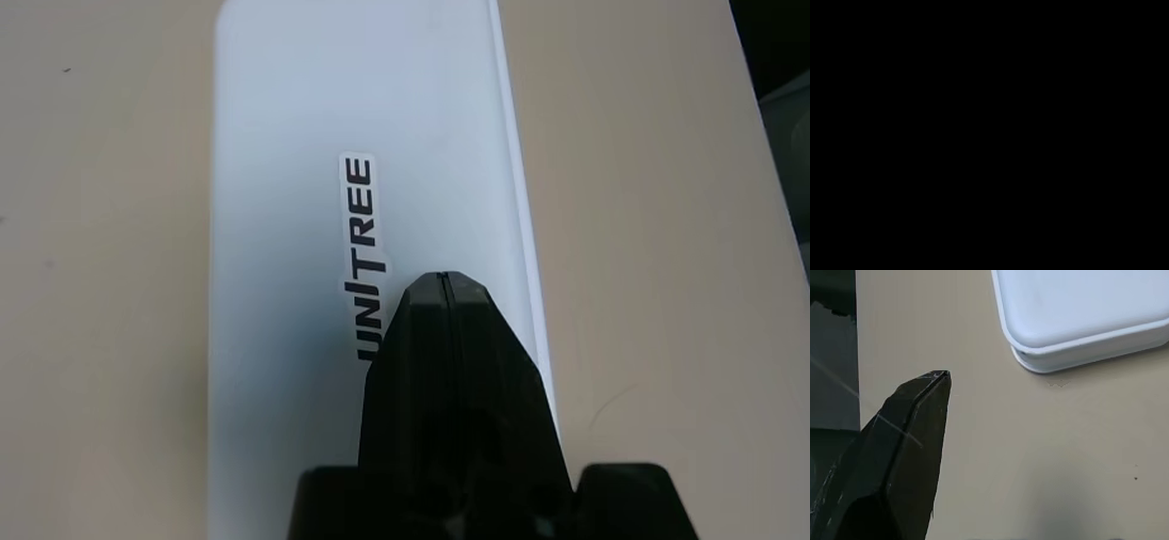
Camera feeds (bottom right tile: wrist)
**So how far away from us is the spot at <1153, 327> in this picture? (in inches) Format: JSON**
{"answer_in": 7.2}

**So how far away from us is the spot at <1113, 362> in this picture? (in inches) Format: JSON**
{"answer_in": 7.9}

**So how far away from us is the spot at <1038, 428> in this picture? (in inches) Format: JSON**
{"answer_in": 7.8}

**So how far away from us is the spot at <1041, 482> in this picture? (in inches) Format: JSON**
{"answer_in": 7.4}

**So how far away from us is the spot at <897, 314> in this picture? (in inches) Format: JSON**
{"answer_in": 9.1}

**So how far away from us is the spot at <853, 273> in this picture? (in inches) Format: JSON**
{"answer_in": 17.9}

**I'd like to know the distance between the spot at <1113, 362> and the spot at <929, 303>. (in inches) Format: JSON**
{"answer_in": 4.1}

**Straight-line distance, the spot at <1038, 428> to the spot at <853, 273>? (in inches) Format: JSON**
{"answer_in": 13.5}

